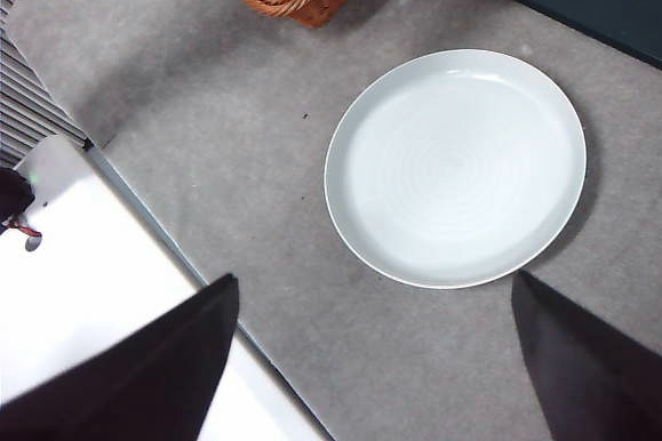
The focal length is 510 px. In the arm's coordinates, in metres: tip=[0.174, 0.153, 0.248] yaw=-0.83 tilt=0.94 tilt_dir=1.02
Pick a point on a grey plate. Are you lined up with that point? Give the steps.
Grey plate: pixel (455, 166)
Where the gripper would land if lowered straight down: (505, 393)
Gap right in the picture ≈ -0.015 m
Gap up in the picture ≈ 0.152 m
Picture right, in the arm's axes = (cos(yaw), sin(yaw)) = (cos(-0.83), sin(-0.83)) = (0.675, -0.738)
Picture up, in the arm's axes = (-sin(yaw), cos(yaw)) = (0.738, 0.675)
Move = gap right × picture right + gap up × picture up = -0.015 × (0.675, -0.738) + 0.152 × (0.738, 0.675) = (0.102, 0.114) m
New position = tip + move = (0.174, 0.153) + (0.102, 0.114) = (0.276, 0.267) m
Length of the move = √(0.102² + 0.114²) = 0.153 m
Lined up (within 0.02 m)? 0.153 ≥ 0.02, so no
